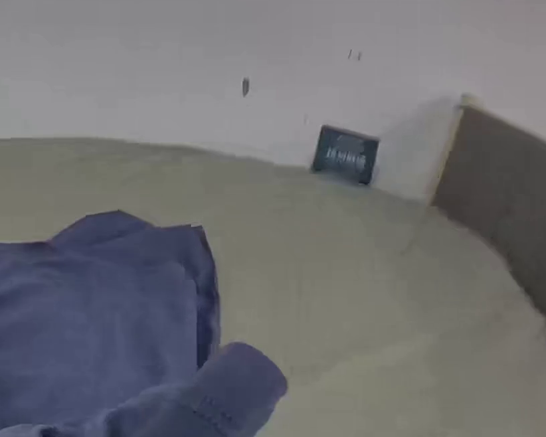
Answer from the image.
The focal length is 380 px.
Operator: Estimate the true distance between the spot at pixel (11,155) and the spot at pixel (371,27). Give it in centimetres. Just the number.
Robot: 96.6
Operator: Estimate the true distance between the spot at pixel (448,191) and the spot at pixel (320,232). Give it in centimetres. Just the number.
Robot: 55.5
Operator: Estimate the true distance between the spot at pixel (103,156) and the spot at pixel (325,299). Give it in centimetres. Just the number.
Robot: 61.6
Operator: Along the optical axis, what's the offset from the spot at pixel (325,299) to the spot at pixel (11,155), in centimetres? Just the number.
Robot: 26.7
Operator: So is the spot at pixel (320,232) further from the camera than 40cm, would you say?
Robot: yes
